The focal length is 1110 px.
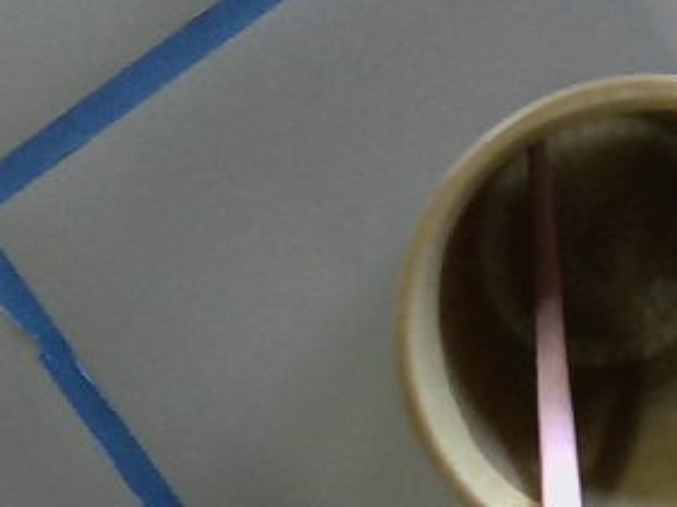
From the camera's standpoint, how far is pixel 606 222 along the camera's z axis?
0.28 meters

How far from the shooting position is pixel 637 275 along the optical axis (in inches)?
11.08

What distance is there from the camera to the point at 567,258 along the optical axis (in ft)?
0.94

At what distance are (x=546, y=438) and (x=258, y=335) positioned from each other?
144 millimetres

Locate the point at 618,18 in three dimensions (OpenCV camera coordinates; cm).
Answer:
(7.6, -6.4, 29.8)

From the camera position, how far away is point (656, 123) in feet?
0.92

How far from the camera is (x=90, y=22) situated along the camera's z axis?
0.32 meters

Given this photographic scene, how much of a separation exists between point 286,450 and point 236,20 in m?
0.12

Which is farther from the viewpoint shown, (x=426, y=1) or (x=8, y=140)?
(x=8, y=140)

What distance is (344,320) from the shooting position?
315 millimetres

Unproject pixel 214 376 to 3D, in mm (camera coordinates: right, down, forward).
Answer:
(-35, 35, 322)

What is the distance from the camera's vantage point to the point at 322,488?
0.32 m

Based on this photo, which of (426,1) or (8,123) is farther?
(8,123)

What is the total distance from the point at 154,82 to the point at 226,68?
0.02 m

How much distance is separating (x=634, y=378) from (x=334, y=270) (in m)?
0.09

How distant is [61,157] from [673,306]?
0.17 m

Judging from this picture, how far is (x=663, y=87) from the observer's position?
18.6 centimetres

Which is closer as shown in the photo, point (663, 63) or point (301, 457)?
point (663, 63)

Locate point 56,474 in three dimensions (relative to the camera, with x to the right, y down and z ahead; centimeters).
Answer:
(-8.1, 6.4, 33.1)

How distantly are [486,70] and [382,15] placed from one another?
0.105 ft

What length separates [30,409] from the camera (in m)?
0.33
